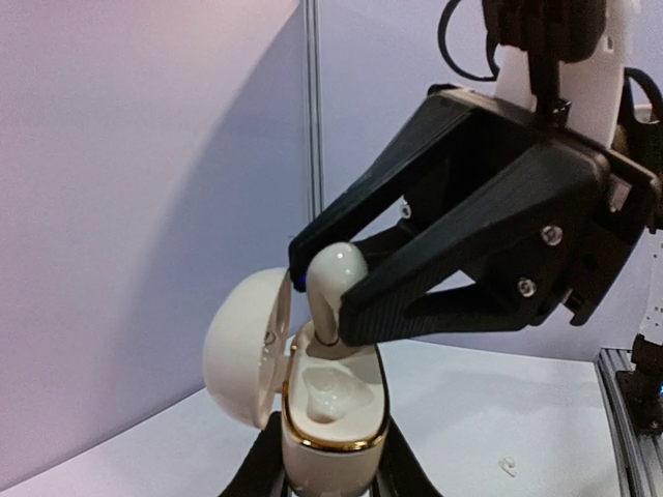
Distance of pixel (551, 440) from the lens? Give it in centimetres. 39.4 centimetres.
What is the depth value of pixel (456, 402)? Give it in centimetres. 53.6 centimetres.
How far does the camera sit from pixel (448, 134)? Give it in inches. 3.9 inches.
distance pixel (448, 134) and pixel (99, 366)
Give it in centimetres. 55.1 centimetres.
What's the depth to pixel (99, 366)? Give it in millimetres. 433 millimetres.
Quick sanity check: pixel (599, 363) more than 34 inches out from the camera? No.
